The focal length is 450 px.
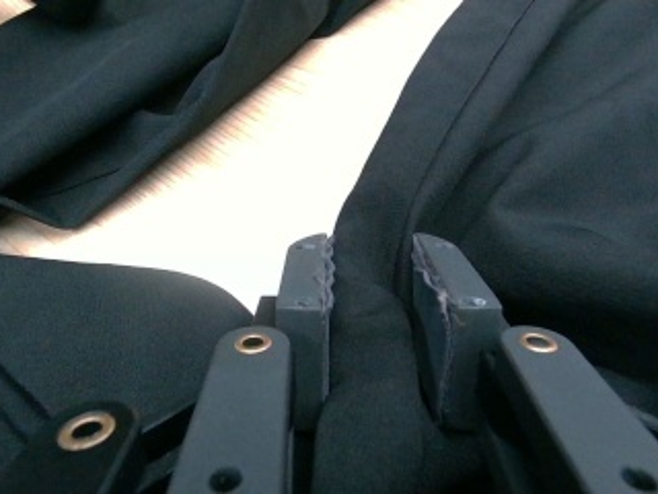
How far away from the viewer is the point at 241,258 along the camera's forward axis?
14.2 centimetres

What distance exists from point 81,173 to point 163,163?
0.093 feet

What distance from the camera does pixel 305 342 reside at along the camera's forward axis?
0.074m

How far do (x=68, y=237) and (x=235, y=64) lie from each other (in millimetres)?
85

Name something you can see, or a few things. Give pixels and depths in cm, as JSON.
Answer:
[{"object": "trouser cloth", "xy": [619, 155], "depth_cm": 12.7}]

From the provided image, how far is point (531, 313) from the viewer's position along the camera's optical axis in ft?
0.313

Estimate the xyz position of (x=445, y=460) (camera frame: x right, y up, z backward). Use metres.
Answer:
(0.020, -0.037, -0.077)

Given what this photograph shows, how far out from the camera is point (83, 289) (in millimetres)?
111

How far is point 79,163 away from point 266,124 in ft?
0.228

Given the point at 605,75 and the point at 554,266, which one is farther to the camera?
the point at 605,75

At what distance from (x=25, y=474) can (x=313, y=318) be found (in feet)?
0.135

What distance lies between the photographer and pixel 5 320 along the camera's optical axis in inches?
4.25

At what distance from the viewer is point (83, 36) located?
0.179 meters

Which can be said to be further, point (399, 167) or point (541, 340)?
point (399, 167)

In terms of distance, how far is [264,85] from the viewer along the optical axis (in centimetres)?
18.6

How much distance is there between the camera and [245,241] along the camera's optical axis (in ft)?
0.476

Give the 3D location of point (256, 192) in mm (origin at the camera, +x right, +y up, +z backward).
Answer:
(-25, 19, -156)
